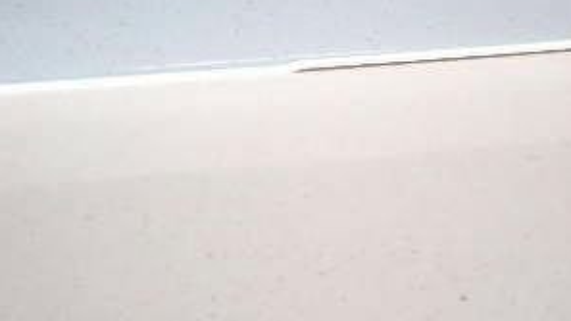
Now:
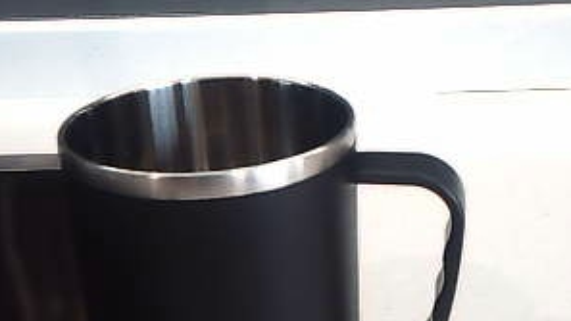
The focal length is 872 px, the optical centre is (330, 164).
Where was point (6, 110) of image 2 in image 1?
out of view
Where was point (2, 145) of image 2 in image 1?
out of view
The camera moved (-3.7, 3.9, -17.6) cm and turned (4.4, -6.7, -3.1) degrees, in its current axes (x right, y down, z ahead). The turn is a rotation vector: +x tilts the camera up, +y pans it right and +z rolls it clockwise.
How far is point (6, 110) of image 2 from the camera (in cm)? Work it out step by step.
In image 1: out of view, so can't triangulate
Estimated depth ≈ 60.0 cm
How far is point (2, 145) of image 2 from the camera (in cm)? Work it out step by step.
In image 1: out of view, so can't triangulate
Estimated depth ≈ 53.7 cm
